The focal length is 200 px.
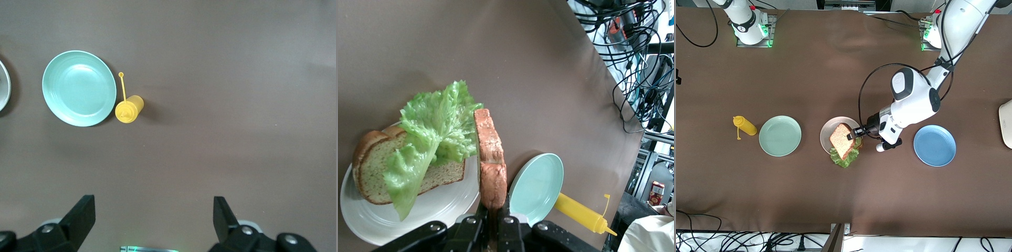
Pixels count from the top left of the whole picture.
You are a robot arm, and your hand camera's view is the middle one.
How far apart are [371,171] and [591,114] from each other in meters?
0.599

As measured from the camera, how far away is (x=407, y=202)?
0.702ft

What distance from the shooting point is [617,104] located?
759mm

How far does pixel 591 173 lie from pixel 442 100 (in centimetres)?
67.8

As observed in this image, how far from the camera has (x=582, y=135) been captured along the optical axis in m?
0.632

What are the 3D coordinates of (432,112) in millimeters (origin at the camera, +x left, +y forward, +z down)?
(94, 253, -19)

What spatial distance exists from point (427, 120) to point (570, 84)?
38.5 cm

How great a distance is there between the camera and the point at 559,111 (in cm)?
51.5

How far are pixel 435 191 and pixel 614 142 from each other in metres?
0.777

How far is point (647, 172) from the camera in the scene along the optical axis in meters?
1.590

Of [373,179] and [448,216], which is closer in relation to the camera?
[373,179]

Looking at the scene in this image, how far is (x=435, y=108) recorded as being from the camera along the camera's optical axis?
255 millimetres

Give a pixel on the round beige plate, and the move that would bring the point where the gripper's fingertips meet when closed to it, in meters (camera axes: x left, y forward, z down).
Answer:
(432,207), offset (0.112, 0.164, 0.066)

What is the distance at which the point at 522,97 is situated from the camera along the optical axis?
41.2 cm

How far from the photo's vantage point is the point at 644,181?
1.601 m

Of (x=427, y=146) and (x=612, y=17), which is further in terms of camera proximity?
(x=612, y=17)

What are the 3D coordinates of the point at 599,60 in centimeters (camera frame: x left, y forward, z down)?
(-26.8, 59.0, -19.7)

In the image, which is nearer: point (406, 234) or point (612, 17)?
point (406, 234)
